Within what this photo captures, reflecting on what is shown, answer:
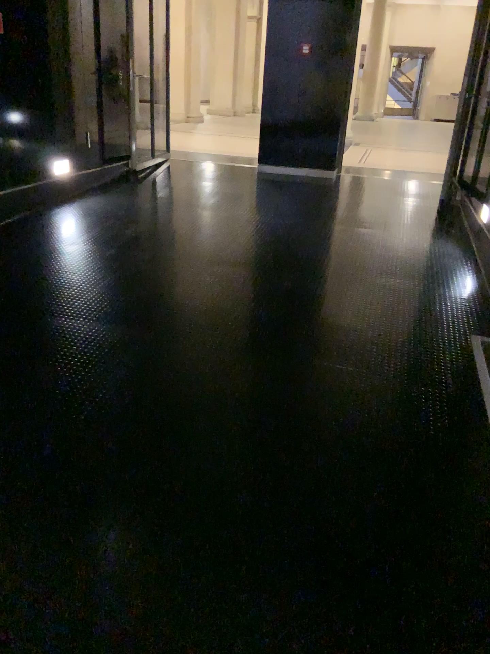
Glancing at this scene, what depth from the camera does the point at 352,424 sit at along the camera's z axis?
2420 mm

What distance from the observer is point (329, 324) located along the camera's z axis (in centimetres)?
328

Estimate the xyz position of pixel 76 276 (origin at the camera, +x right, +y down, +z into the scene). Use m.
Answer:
(-1.18, -0.31, 3.83)

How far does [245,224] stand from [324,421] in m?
2.90

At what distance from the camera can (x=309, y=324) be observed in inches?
129

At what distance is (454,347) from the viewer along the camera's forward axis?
3062 mm

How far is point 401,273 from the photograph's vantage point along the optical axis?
403 cm

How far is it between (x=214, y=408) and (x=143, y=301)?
4.02ft

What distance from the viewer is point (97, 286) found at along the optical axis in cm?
368

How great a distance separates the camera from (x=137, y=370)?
2721 mm

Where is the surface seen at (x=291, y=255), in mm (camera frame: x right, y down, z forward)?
(370, -507, 4285)

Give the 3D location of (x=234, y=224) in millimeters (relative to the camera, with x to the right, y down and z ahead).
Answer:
(-85, -873, 4996)

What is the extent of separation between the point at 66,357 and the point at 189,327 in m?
0.71

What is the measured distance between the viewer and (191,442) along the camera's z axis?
7.41 feet

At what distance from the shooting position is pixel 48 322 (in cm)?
315
